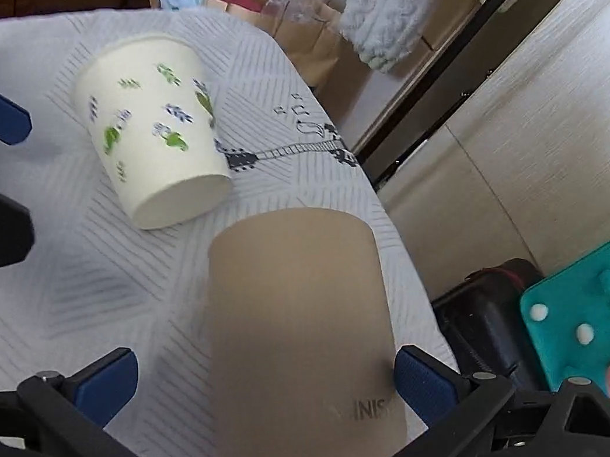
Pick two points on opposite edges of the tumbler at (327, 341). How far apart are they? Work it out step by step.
Actual size ≈ 6.4 cm
Edge pixels: (210, 350), (393, 337)
Apparent size = √((393 - 210)² + (350 - 337)²) = 183 px
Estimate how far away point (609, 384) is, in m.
0.388
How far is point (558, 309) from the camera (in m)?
0.479
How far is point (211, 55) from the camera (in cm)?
29.2
